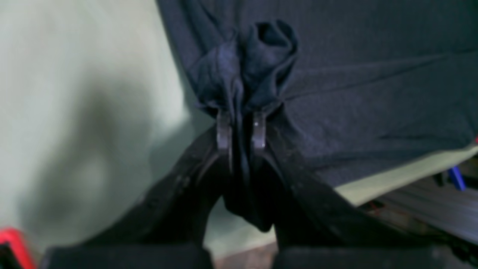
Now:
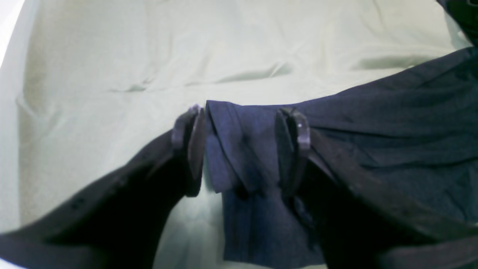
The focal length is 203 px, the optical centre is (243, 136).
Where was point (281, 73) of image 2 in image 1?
out of view
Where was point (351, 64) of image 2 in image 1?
out of view
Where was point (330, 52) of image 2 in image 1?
out of view
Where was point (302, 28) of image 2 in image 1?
out of view
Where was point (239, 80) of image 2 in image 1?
out of view
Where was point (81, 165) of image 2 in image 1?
[8, 99]
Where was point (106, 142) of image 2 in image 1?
[35, 63]
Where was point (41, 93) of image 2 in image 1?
out of view
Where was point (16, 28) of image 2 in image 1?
out of view
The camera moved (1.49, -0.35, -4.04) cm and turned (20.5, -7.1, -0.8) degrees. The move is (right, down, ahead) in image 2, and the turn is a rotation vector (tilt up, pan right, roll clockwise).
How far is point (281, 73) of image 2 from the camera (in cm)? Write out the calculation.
Match in image 1: out of view, so can't triangulate
Depth by eye ≈ 22.8 cm
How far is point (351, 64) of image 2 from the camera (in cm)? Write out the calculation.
Match in image 1: out of view, so can't triangulate
Depth by eye ≈ 24.2 cm
